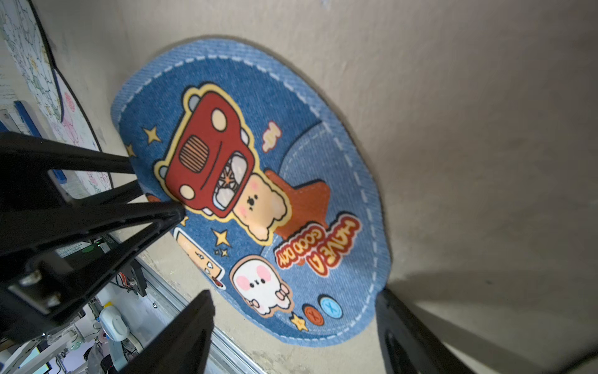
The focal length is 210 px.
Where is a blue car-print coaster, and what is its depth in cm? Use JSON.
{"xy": [239, 146], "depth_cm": 9.7}
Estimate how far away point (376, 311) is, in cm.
9.6
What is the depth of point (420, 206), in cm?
6.7
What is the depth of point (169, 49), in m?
0.099
